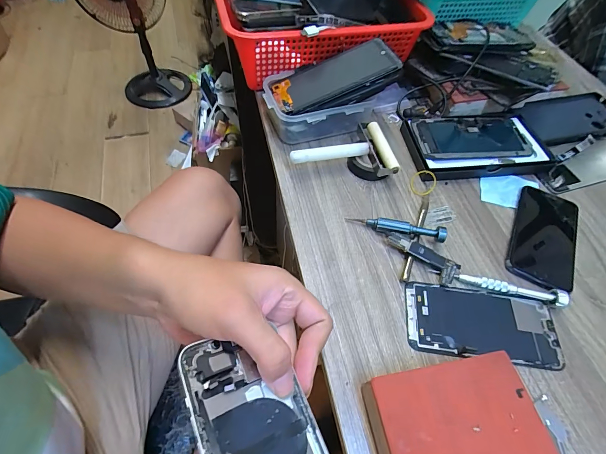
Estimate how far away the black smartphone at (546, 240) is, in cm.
36.5
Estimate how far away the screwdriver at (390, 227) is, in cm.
35.3
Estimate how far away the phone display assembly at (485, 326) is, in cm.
30.7
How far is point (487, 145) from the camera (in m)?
0.419
